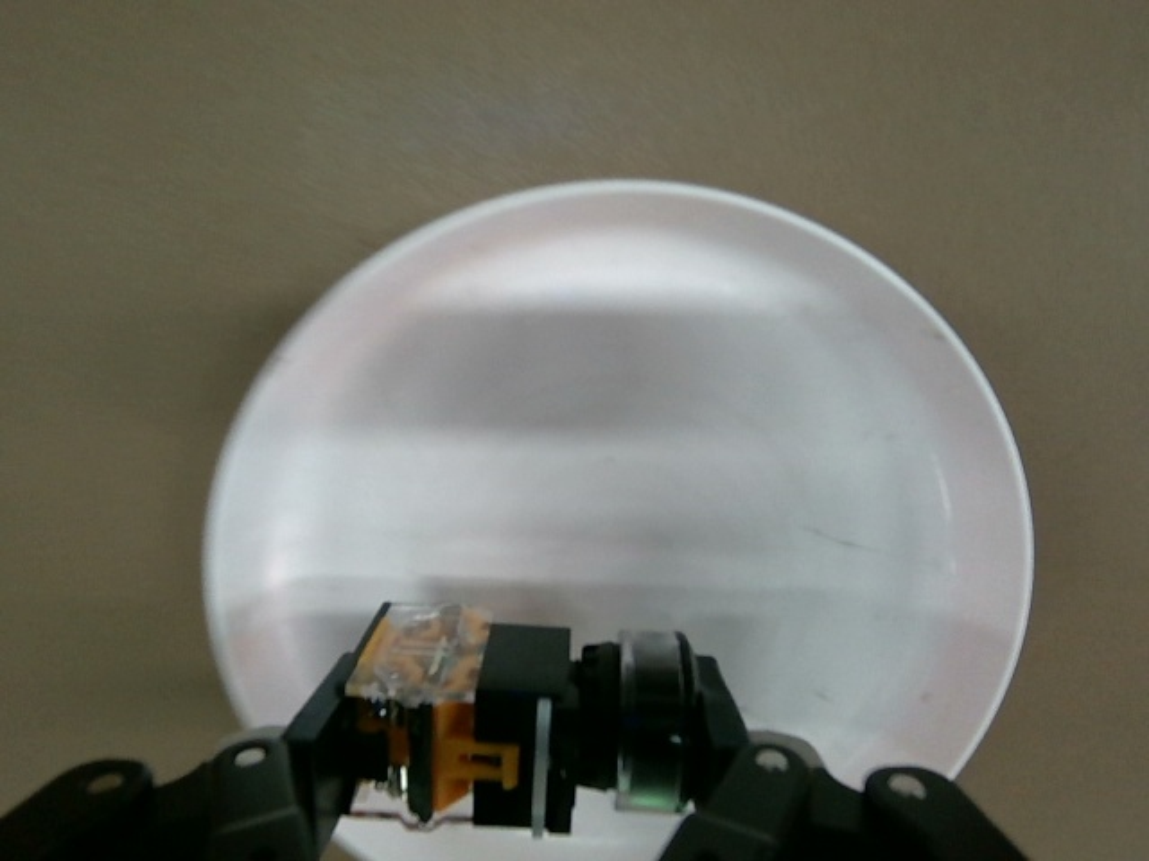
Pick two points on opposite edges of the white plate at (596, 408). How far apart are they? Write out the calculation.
Actual size ≈ 17.0 cm
Opposite edges: (233, 431), (1028, 509)
Size in pixels = √((1028 - 233)² + (509 - 431)²) = 799 px
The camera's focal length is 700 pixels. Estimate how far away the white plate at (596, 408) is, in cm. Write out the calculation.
Depth = focal length × actual size / size in pixels = 700 × 17.0 / 799 = 14.9 cm
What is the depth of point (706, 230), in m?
0.145
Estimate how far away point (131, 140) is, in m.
0.151
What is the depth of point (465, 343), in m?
0.158
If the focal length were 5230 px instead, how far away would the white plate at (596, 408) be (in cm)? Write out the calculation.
Depth = focal length × actual size / size in pixels = 5230 × 17.0 / 799 = 111.3 cm
